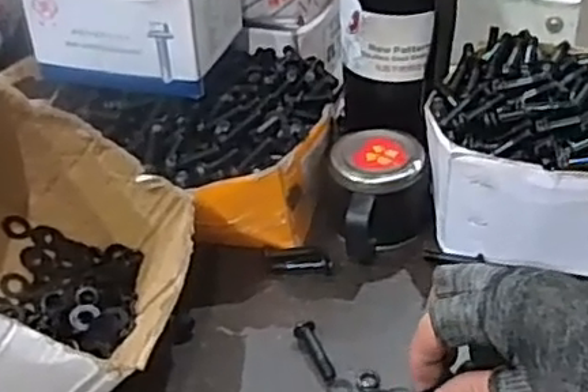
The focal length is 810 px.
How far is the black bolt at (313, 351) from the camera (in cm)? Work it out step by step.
Opposite edges: (301, 323), (328, 384)
True size ≈ 3.8 cm
Apparent size = √((328 − 301)² + (384 − 323)²) = 67 px
Depth = focal length × true size ÷ apparent size = 810 × 3.8 ÷ 67 = 45.9 cm
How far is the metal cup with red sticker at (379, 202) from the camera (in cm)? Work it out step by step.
Opposite edges: (370, 129), (370, 259)
True size ≈ 8.4 cm
Apparent size = 259 − 129 = 130 px
Depth = focal length × true size ÷ apparent size = 810 × 8.4 ÷ 130 = 52.3 cm
